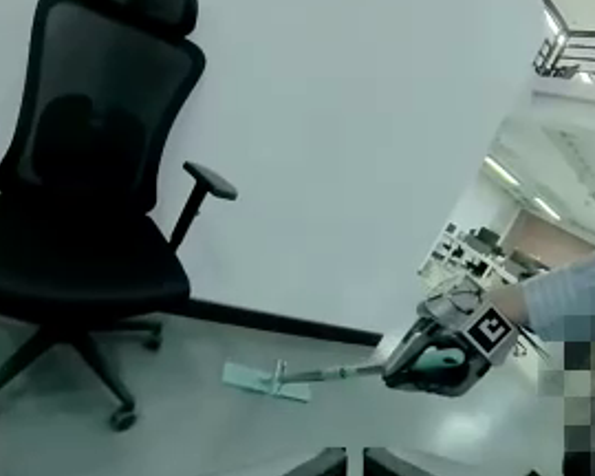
(1) How far into the scene is the spot at (529, 51), counting from the camera? Use centimeters.
Solution: Approximately 139.2cm
(2) How far into the scene is the spot at (155, 285), counting from the camera? Use centimeters.
Solution: Approximately 81.7cm
(3) How far into the scene is the spot at (274, 29), counting from the camera? Use centimeters.
Solution: Approximately 113.1cm
(4) How far into the scene is the spot at (190, 117), counting from the camera? Use centimeters.
Solution: Approximately 118.9cm
(5) How far into the scene is the spot at (580, 225), counting from the camera? Use centimeters.
Solution: Approximately 391.1cm
(6) How far into the scene is the spot at (65, 430), counting from the camera? Use centimeters.
Solution: Approximately 75.3cm
(7) Does the spot at (161, 419) sit beyond the 50cm mark from the camera? Answer yes or no.
Solution: Yes
(8) What's the straight distance from the spot at (580, 225) over to the spot at (65, 430)? Use centimeters.
Solution: Approximately 581.2cm
